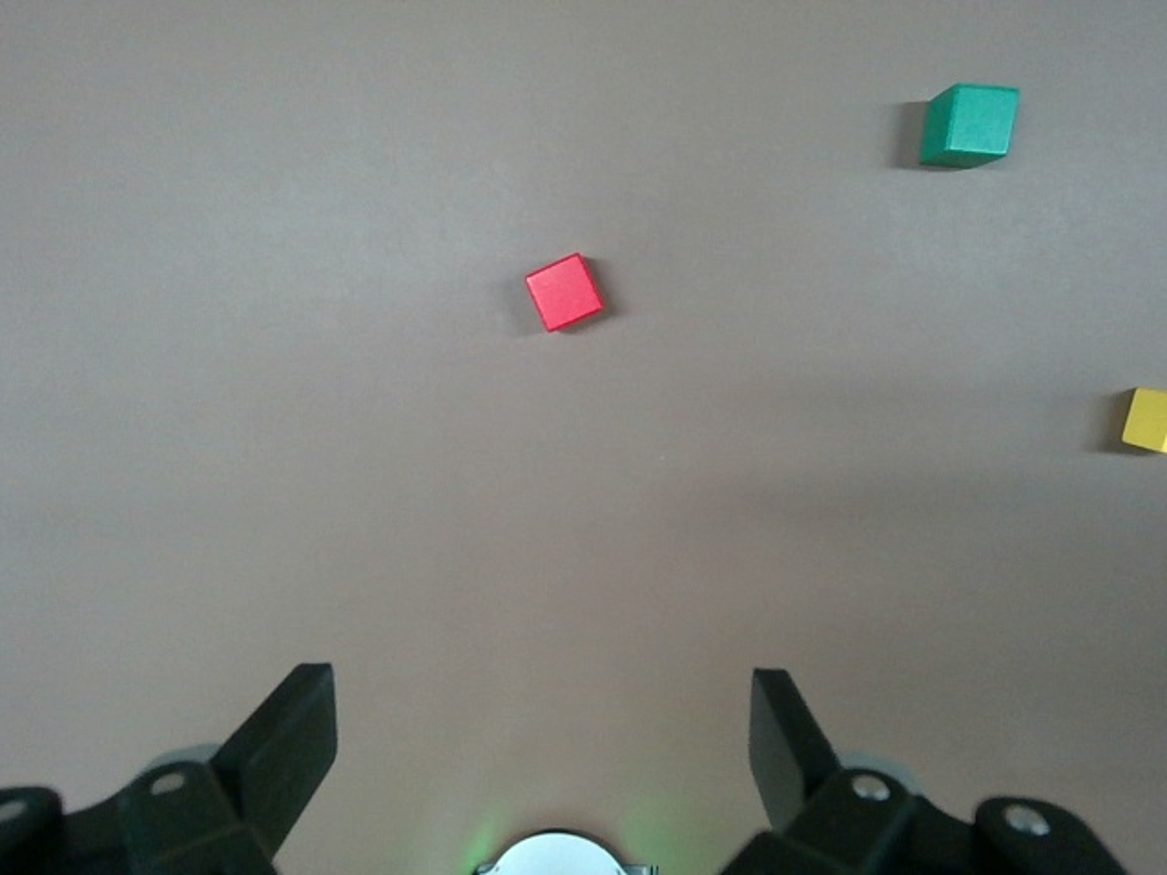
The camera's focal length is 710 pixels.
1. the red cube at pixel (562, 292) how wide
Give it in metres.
0.050 m
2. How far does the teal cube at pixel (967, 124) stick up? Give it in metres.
0.049 m
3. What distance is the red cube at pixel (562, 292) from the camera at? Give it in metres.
0.566 m
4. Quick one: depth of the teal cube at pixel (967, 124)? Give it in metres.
0.535 m
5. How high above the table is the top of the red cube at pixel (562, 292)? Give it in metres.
0.053 m
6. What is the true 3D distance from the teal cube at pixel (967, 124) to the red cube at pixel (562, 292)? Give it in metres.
0.335 m
